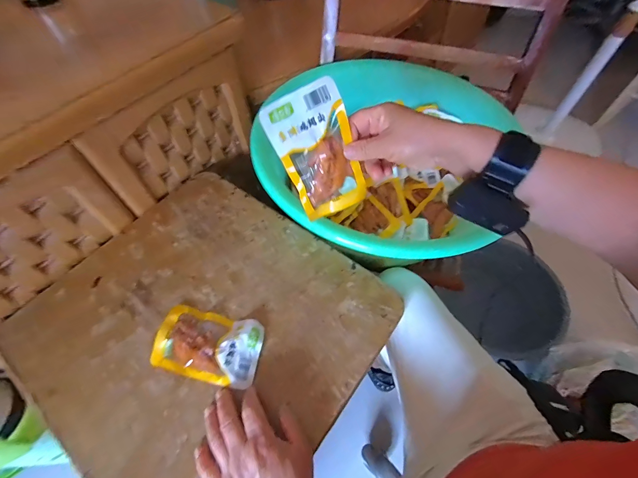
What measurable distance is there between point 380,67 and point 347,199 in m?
0.431

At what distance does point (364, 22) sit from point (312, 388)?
3.980 ft

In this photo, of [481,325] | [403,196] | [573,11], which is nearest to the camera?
[403,196]

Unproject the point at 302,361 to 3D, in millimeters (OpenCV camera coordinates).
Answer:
(-21, 155, 395)

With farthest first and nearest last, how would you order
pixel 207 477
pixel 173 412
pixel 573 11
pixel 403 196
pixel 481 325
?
pixel 573 11, pixel 481 325, pixel 403 196, pixel 173 412, pixel 207 477

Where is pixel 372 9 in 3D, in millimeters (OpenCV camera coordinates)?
(182, -789, 1067)

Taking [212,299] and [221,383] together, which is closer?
[221,383]

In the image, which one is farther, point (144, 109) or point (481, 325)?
point (481, 325)

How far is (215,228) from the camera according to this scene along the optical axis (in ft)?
1.667

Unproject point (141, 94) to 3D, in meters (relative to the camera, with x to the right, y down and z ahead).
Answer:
(-0.250, -0.203, 0.437)

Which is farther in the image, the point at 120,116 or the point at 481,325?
the point at 481,325

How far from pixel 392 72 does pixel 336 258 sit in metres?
0.438

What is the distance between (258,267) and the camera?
0.469m

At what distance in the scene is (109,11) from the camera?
51.4 centimetres

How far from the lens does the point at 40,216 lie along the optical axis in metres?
0.421

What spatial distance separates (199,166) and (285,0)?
644 mm

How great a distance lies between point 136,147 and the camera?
478 mm

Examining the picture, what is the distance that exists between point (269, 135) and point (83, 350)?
37.3 cm

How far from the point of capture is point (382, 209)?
555 millimetres

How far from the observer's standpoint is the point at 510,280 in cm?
84.3

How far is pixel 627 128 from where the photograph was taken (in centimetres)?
126.6

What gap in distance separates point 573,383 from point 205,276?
78.4 cm

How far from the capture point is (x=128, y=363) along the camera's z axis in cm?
39.8
